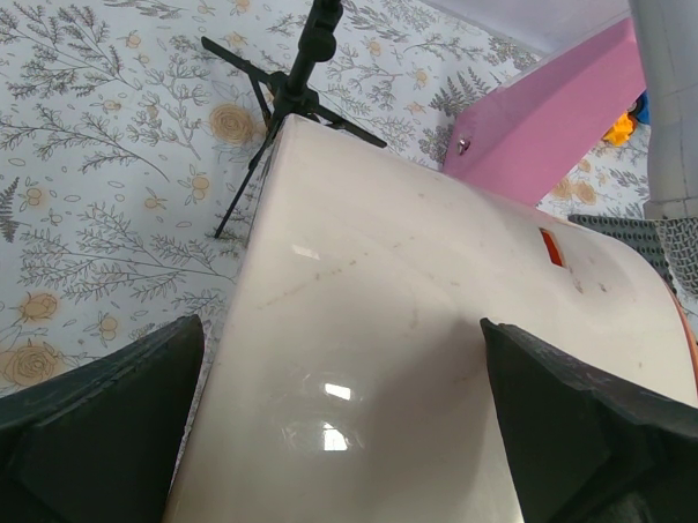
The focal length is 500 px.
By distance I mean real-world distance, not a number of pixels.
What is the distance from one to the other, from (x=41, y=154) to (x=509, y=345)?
37.1 cm

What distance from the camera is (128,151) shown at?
1.280 feet

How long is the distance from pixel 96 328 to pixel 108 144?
0.475 feet

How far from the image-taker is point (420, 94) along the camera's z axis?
52.5cm

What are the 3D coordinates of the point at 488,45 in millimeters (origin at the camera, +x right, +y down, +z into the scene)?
(166, -257, 594)

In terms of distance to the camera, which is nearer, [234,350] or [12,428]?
[12,428]

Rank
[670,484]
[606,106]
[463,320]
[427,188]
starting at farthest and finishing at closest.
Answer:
[606,106] > [427,188] > [463,320] > [670,484]

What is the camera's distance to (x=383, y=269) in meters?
0.143

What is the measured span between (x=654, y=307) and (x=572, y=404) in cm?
11.8

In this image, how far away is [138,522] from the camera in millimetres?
101

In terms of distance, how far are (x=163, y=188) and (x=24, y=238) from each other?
0.101 metres

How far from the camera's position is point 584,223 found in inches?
21.47

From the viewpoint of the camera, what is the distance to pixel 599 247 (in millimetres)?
202

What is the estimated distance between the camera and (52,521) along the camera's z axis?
0.235 ft

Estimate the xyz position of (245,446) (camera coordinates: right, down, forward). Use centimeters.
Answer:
(-2.5, 4.4, 11.8)

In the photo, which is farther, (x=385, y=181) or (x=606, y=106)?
(x=606, y=106)

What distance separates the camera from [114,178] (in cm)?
38.0

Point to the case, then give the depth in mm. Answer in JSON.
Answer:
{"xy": [415, 256], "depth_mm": 150}
